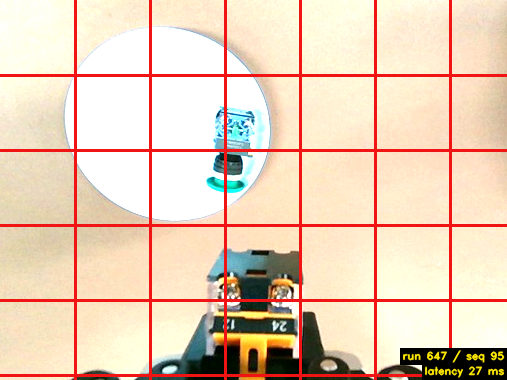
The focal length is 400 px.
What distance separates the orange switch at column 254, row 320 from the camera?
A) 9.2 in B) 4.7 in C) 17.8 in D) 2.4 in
B) 4.7 in

